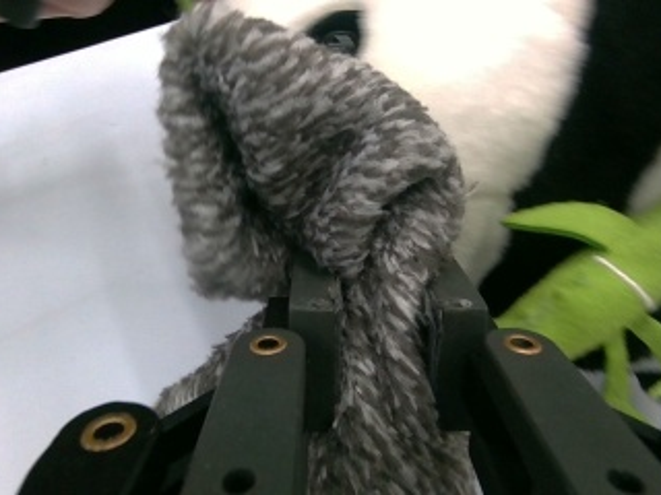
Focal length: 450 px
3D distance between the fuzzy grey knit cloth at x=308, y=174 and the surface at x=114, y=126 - 0.302 meters
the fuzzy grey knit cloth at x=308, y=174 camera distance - 0.087 meters
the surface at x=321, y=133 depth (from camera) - 0.083 meters
